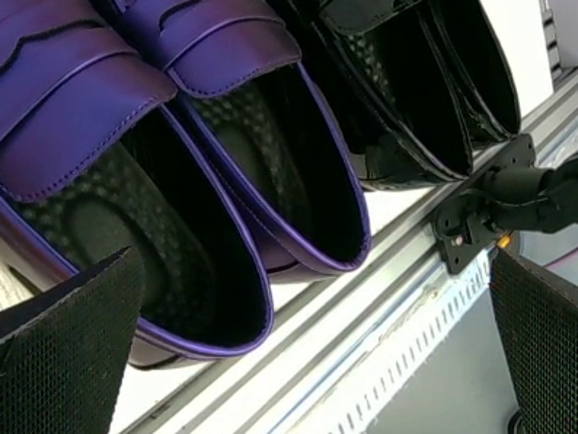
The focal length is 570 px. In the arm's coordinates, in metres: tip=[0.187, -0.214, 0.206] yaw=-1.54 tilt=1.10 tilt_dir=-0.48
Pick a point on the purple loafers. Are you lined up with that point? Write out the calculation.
Purple loafers: at (77, 88)
Going straight down, the gripper lands at: (76, 236)
Error right in the picture ≈ -0.021 m
Error up in the picture ≈ 0.058 m
Picture right, in the arm's axes = (cos(yaw), sin(yaw)) = (cos(-1.54), sin(-1.54)) = (0.031, -1.000)
Picture up, in the arm's axes = (-sin(yaw), cos(yaw)) = (1.000, 0.031)
Move = error right · picture right + error up · picture up = -0.021 · (0.031, -1.000) + 0.058 · (1.000, 0.031) = (0.057, 0.023) m
Goal = tip + move = (0.187, -0.214) + (0.057, 0.023) = (0.244, -0.191) m
Distance to move = √(0.057² + 0.023²) = 0.061 m
Lined up (within 0.02 m)? 0.061 ≥ 0.02, so no
